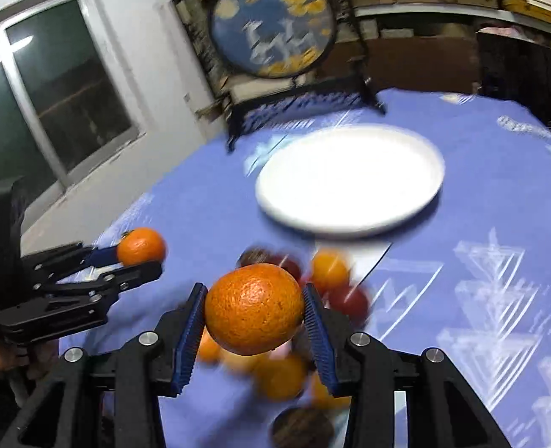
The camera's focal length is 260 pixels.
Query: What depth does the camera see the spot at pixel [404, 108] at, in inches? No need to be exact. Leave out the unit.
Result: 21
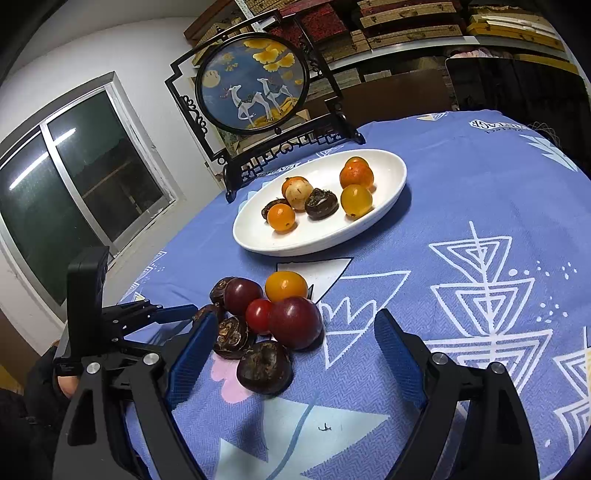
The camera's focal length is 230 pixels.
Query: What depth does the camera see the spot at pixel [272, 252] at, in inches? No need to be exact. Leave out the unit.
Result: 9
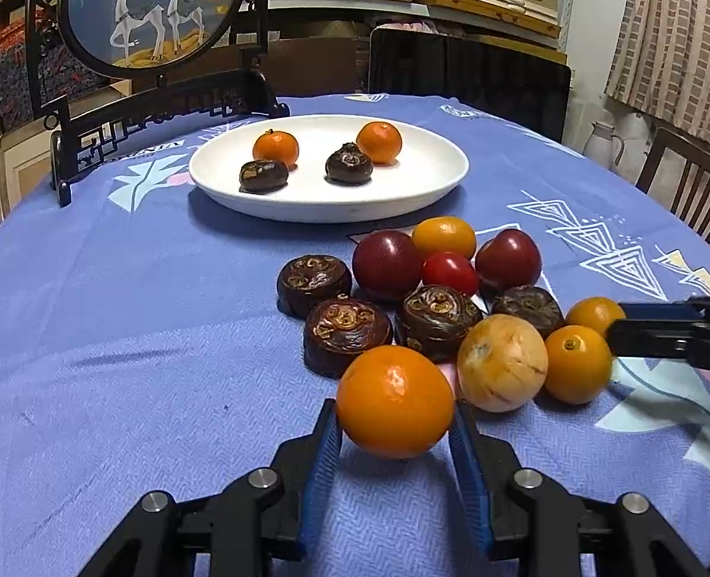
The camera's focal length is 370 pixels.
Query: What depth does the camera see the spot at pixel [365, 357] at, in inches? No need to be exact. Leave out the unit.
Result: 4
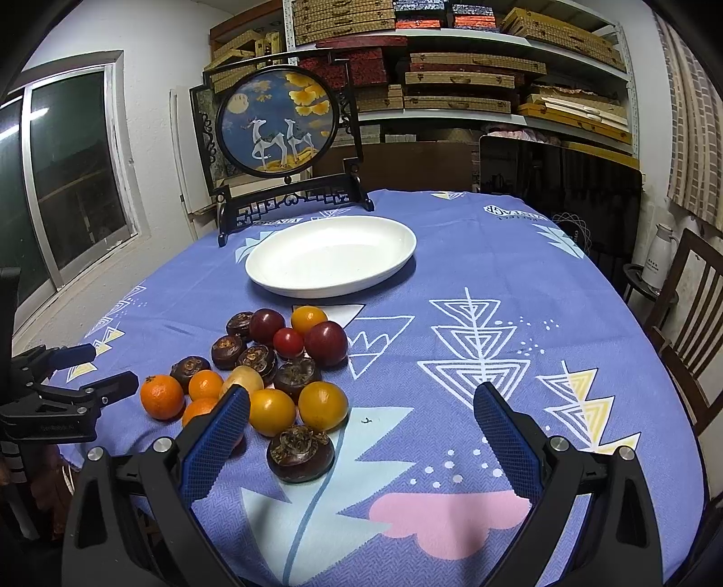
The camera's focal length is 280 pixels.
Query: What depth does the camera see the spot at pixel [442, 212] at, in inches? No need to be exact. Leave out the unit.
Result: 23
